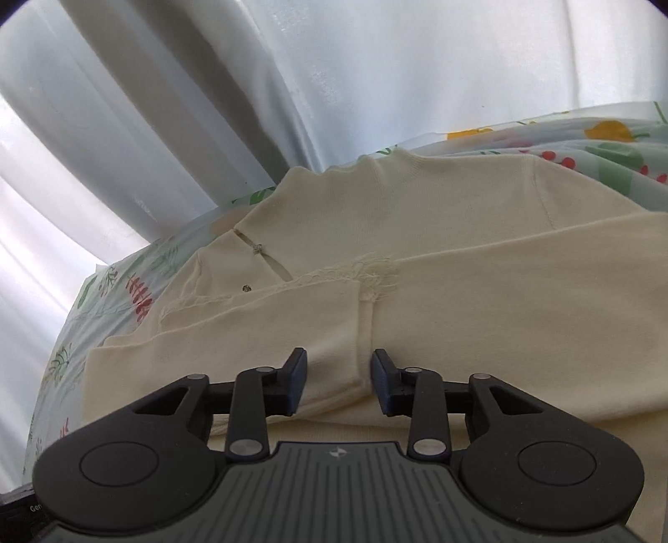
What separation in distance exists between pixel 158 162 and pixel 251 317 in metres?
0.283

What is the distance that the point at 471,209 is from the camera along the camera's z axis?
206mm

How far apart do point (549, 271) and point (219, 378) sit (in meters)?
0.220

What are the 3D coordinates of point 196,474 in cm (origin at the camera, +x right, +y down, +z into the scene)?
(-2.6, 3.5, 4.5)

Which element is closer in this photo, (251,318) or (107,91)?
(251,318)

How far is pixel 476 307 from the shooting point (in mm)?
159

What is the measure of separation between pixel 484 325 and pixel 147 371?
0.267m

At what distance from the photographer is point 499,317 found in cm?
15.0

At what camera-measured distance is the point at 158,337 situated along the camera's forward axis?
252 millimetres

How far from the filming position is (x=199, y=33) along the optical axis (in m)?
0.218

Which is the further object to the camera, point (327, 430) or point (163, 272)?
point (163, 272)

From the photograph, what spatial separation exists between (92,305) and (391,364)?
56.8cm

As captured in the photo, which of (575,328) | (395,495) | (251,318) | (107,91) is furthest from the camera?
(107,91)

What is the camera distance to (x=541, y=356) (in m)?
0.130

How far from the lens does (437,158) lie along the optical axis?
240 millimetres

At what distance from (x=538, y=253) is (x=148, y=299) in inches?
15.78

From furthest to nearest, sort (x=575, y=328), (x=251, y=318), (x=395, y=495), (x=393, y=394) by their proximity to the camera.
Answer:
1. (x=251, y=318)
2. (x=575, y=328)
3. (x=393, y=394)
4. (x=395, y=495)

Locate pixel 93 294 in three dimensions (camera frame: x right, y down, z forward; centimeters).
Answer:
(-45.4, 2.2, 44.9)

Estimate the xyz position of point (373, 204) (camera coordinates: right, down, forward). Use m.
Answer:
(0.028, -0.064, 0.247)

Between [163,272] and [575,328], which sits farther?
[163,272]

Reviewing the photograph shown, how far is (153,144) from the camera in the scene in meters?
0.317

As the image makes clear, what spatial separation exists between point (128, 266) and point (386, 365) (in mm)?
474

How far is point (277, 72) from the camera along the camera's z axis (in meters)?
0.265
